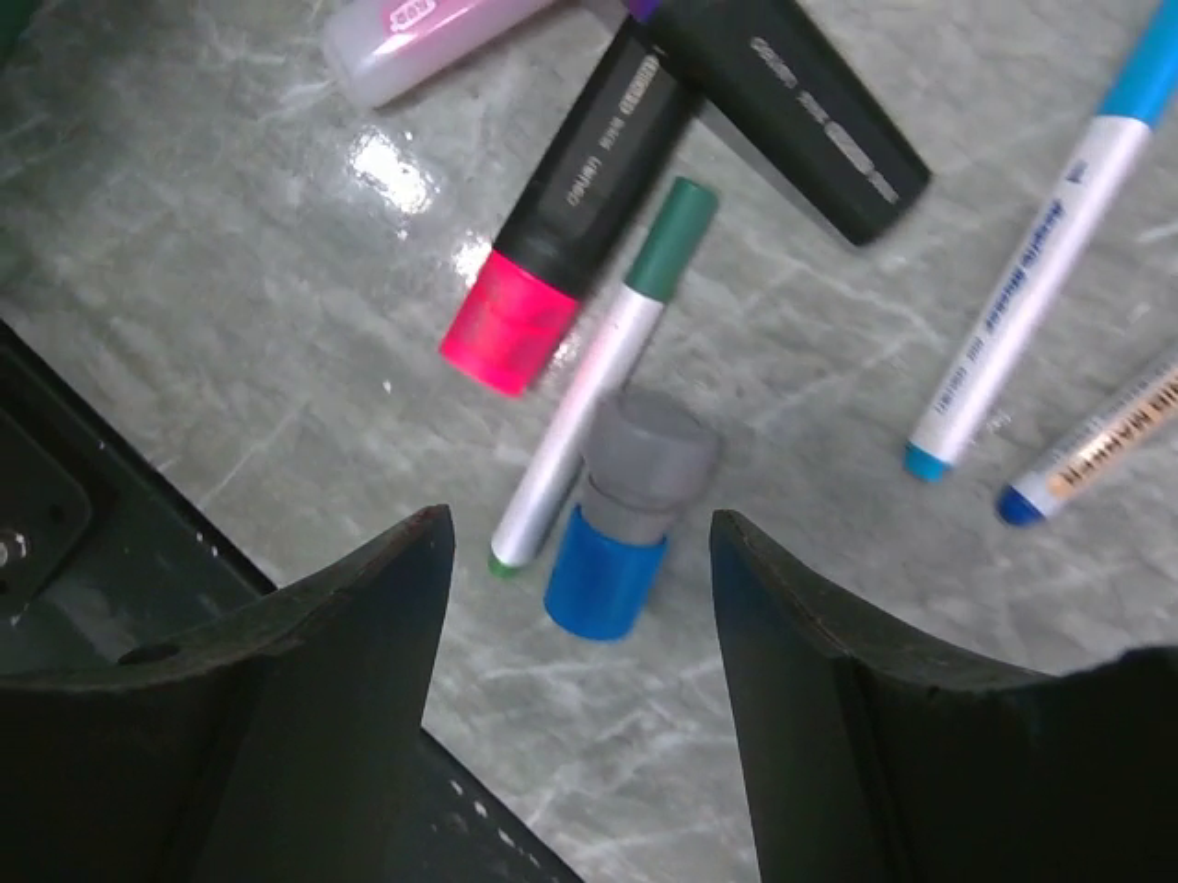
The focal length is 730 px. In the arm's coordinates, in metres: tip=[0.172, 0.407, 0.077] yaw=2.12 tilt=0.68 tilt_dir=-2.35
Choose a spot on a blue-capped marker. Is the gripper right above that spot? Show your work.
Blue-capped marker: pixel (1090, 183)
Spot straight below the gripper: (608, 483)
Gap right in the picture: about 0.109 m
Gap up in the picture: about 0.072 m
Picture right, in the arm's axes = (cos(yaw), sin(yaw)) = (cos(2.12), sin(2.12)) = (-0.522, 0.853)
Picture up, in the arm's axes = (-sin(yaw), cos(yaw)) = (-0.853, -0.522)
Move = gap right * picture right + gap up * picture up = 0.109 * (-0.522, 0.853) + 0.072 * (-0.853, -0.522) = (-0.118, 0.055) m
Target = tip + move = (0.172, 0.407) + (-0.118, 0.055) = (0.054, 0.462) m
Distance to move = sqrt((-0.118)^2 + 0.055^2) = 0.130 m
Lined up (within 0.02 m)? 0.130 >= 0.02, so no
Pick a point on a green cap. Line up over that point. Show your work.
Green cap: pixel (689, 210)
Spot straight below the gripper: (608, 483)
Gap right in the picture: about 0.017 m
Gap up in the picture: about 0.067 m
Picture right, in the arm's axes = (cos(yaw), sin(yaw)) = (cos(2.12), sin(2.12)) = (-0.522, 0.853)
Picture up, in the arm's axes = (-sin(yaw), cos(yaw)) = (-0.853, -0.522)
Move = gap right * picture right + gap up * picture up = 0.017 * (-0.522, 0.853) + 0.067 * (-0.853, -0.522) = (-0.066, -0.020) m
Target = tip + move = (0.172, 0.407) + (-0.066, -0.020) = (0.106, 0.387) m
Distance to move = sqrt((-0.066)^2 + (-0.020)^2) = 0.069 m
Lined up before the move (within 0.02 m)? 0.069 >= 0.02, so no
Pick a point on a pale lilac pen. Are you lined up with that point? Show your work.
Pale lilac pen: pixel (381, 45)
Spot straight below the gripper: (608, 483)
Gap right in the picture: about -0.060 m
Gap up in the picture: about 0.107 m
Picture right, in the arm's axes = (cos(yaw), sin(yaw)) = (cos(2.12), sin(2.12)) = (-0.522, 0.853)
Picture up, in the arm's axes = (-sin(yaw), cos(yaw)) = (-0.853, -0.522)
Move = gap right * picture right + gap up * picture up = -0.060 * (-0.522, 0.853) + 0.107 * (-0.853, -0.522) = (-0.060, -0.107) m
Target = tip + move = (0.172, 0.407) + (-0.060, -0.107) = (0.112, 0.300) m
Distance to move = sqrt((-0.060)^2 + (-0.107)^2) = 0.123 m
Lined up (within 0.02 m)? 0.123 >= 0.02, so no
